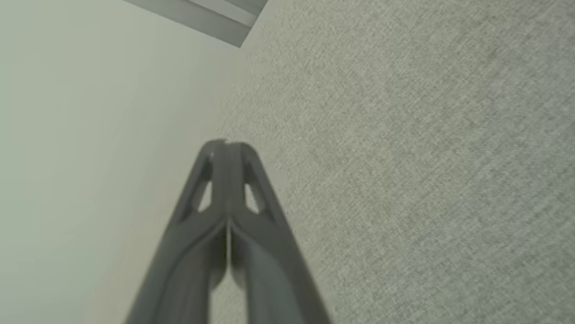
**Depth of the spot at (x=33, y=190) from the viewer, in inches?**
32 in

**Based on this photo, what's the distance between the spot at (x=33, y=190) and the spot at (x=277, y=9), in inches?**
26 in

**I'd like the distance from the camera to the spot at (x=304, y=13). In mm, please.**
321 mm

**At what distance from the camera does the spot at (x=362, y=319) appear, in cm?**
21 cm

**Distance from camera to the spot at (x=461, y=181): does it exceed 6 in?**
Yes

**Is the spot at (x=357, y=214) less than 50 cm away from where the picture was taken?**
Yes

